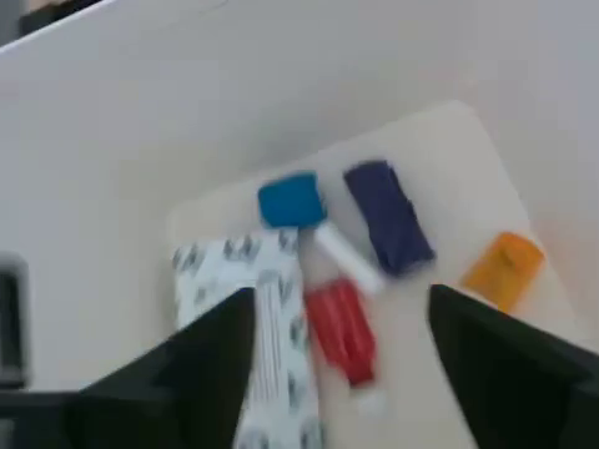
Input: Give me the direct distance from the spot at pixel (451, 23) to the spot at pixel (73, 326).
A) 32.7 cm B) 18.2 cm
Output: A
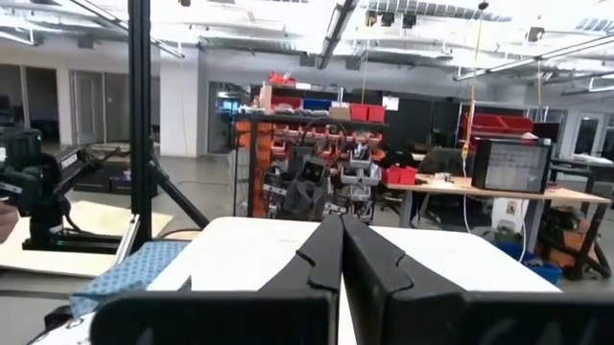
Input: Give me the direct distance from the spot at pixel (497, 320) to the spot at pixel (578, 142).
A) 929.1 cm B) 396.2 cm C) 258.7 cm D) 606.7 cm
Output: D
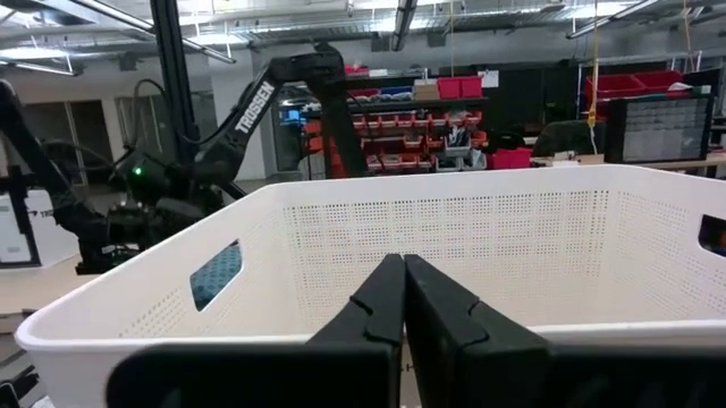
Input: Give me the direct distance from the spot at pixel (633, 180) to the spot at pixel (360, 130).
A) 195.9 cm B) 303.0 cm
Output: A
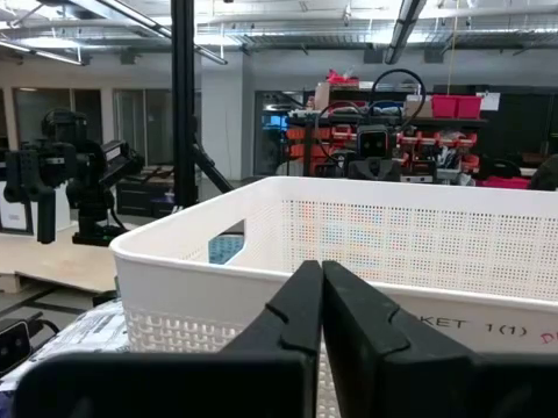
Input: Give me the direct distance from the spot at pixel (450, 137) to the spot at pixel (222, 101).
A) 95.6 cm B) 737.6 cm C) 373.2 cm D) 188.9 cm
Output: C
